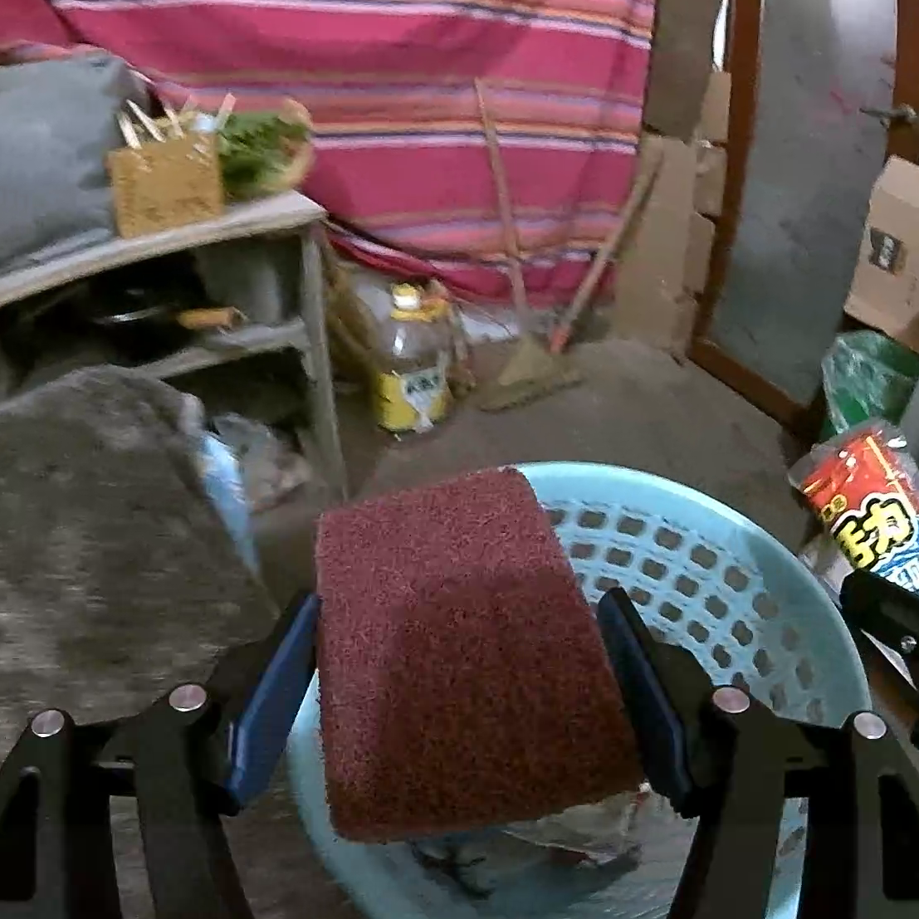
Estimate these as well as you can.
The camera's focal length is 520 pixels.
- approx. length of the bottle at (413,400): 0.302m.
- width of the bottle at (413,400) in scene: 0.147m.
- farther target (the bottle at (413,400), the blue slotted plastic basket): The bottle.
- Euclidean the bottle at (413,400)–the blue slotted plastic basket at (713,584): 0.832m.
